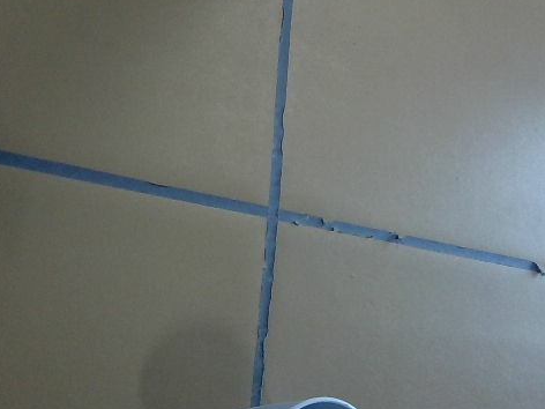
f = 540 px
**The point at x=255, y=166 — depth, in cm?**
45.4 centimetres.

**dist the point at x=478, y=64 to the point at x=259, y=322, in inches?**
Straight line: 15.5 inches.

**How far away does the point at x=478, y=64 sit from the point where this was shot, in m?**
Somewhere near 0.603 metres.

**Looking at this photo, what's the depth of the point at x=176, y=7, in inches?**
Its depth is about 18.1 inches.

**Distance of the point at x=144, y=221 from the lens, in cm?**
Somewhere near 40.3 centimetres.

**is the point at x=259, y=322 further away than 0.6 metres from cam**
No

